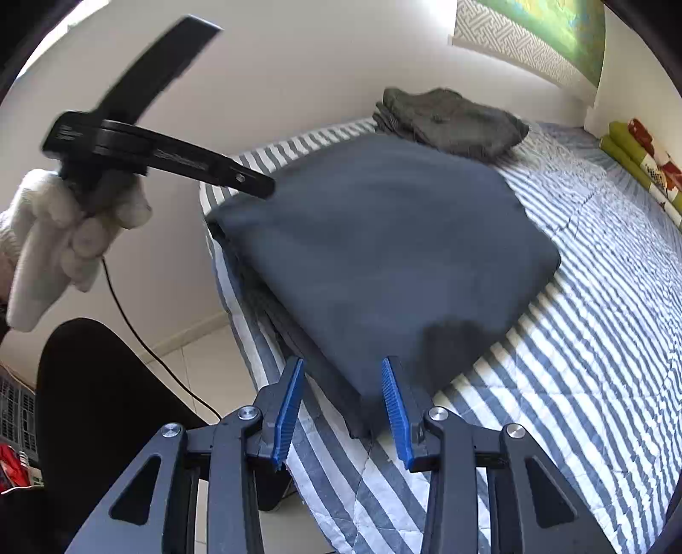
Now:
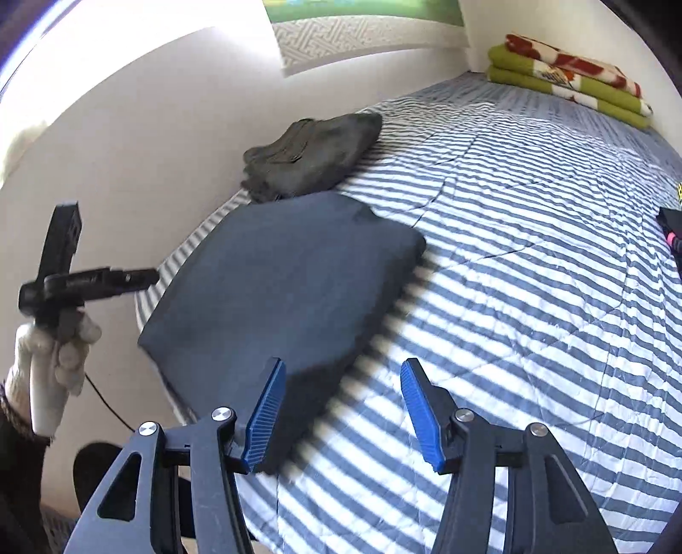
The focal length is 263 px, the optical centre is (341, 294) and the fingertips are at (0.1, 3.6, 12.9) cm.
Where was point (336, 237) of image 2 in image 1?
[495, 212]
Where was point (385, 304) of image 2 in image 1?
[527, 300]
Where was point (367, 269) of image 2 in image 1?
[524, 259]
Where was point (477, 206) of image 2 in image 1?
[591, 255]
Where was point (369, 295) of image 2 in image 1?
[521, 285]
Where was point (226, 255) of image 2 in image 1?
[361, 168]
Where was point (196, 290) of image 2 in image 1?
[311, 185]
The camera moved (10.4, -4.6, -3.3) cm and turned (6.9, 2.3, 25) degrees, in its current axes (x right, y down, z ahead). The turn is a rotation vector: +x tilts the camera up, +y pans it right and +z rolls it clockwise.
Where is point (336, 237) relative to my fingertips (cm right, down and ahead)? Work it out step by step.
Match in image 1: (495, 212)
Lens distortion: too large to triangulate
Depth by eye ~ 25.5 cm
Right of the camera ~ -0.4 cm
Down from the camera ~ -5.7 cm
From the fingertips = (right, down, depth) - fingertips = (-0.4, -5.7, 25.5) - (0.1, 3.6, 12.9) = (-0.5, -9.3, 12.6) cm
If I closed now, would that point be between the fingertips? no
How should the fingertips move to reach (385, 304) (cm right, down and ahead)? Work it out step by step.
Match in image 1: (527, 300)
Lens distortion: too large to triangulate
Depth by eye ~ 22.1 cm
Right of the camera = (x - centre x) * depth / focal length = (385 - 341) * 22.1 / 263 = 3.7 cm
Down from the camera = (y - centre y) * depth / focal length = (304 - 294) * 22.1 / 263 = 0.8 cm
From the fingertips = (right, down, depth) - fingertips = (3.7, 0.8, 22.1) - (0.1, 3.6, 12.9) = (3.6, -2.8, 9.2) cm
If I closed now, would that point be between the fingertips? no
